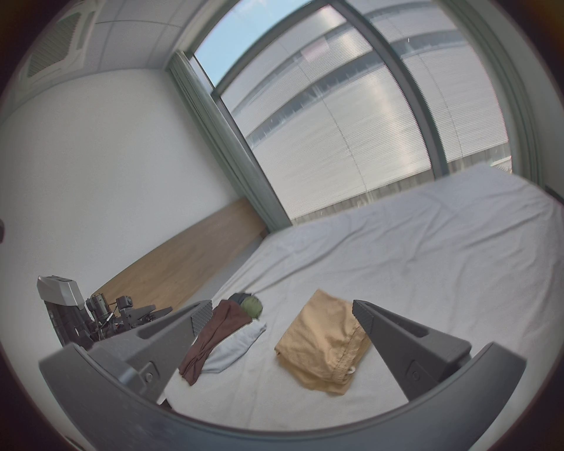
### Please report the distance between the lens and the spot at <338, 353>. (in centimetres)
27.5 centimeters

### How far away does the spot at <404, 193> sit from the point where this was shot in centimetres?
84.0 centimeters

### What's the range from the camera to the spot at <317, 339> in centimetres?
32.9 centimeters

### From this vantage point, how far off is the spot at <284, 337> in centimetres?
39.6 centimeters

### which is deeper the spot at <152, 149> or the spot at <240, 193>
the spot at <240, 193>

### How far off is the spot at <331, 308> from whoever took this picture in centimetres?
42.5 centimeters

